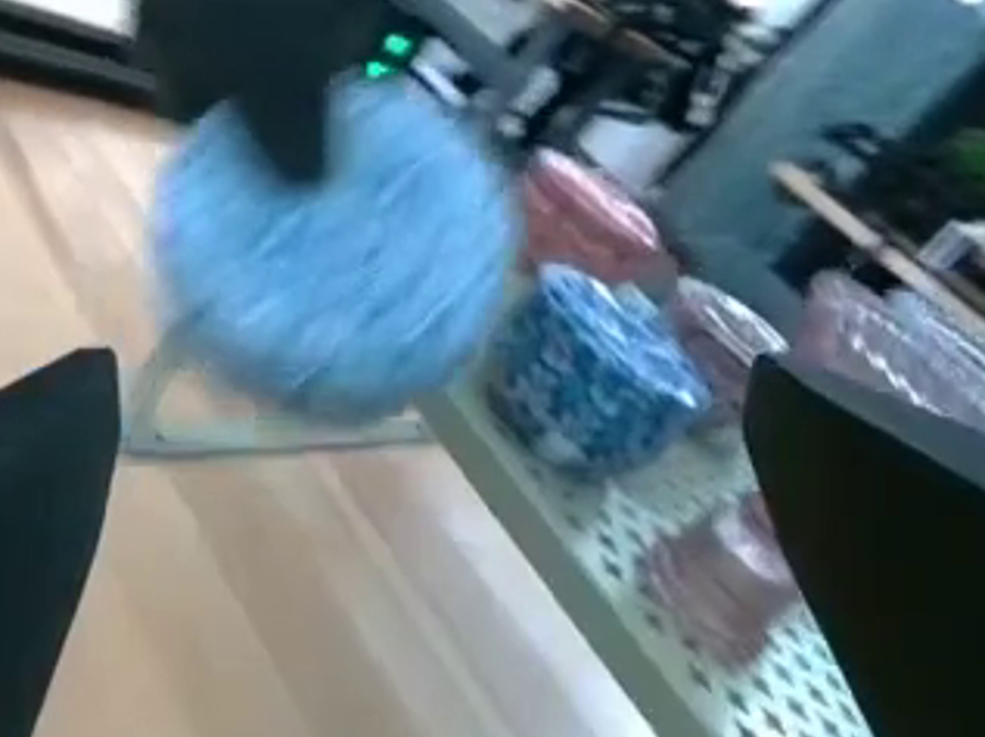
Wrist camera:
Q1. Is the blue patterned holder at column 598, row 396 more than 9 centimetres wide, edge to edge? True or false?
A1. False.

Q2. What's the distance from my viewpoint to the blue patterned holder at column 598, row 396?
A2. 29.7 centimetres.

